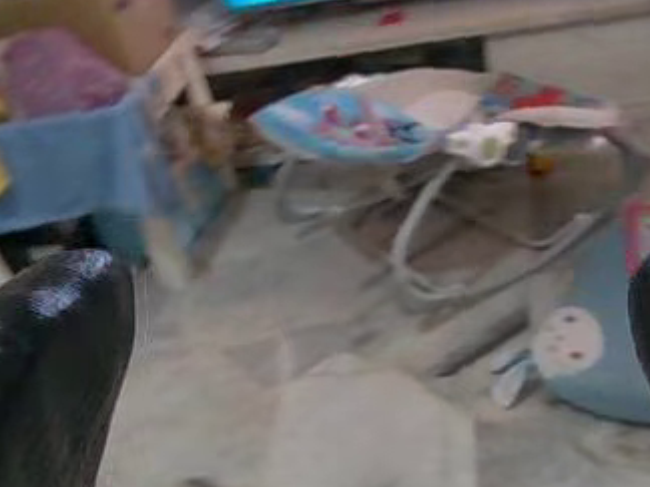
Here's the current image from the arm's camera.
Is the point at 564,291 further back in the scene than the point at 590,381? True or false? true
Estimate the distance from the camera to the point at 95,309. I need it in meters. about 0.09 metres
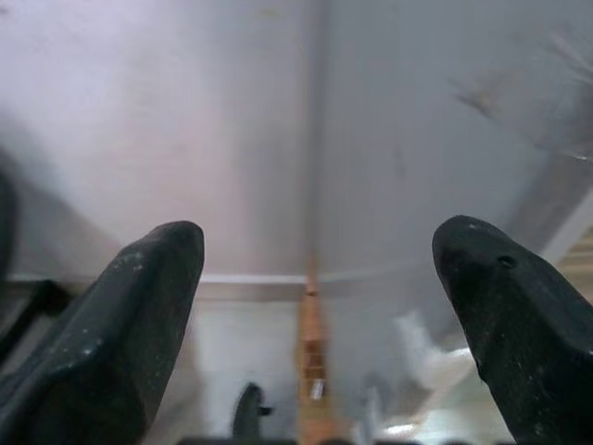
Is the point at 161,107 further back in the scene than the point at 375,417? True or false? true
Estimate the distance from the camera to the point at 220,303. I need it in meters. about 0.94 metres
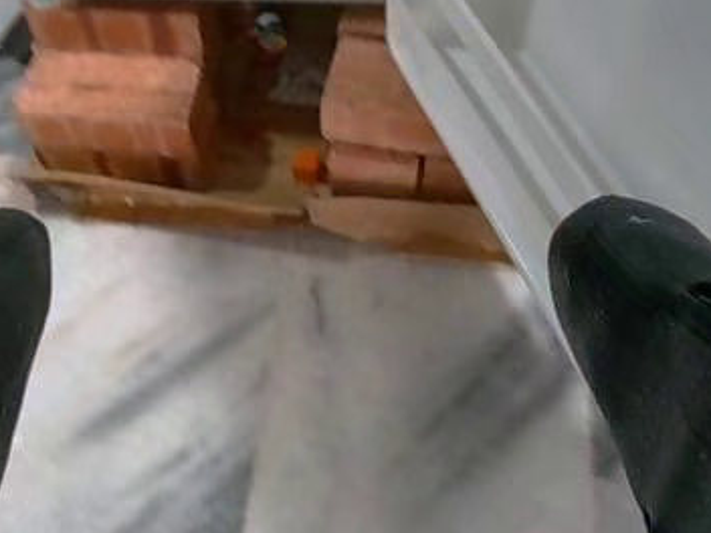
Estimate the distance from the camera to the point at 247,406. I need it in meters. about 0.82 metres
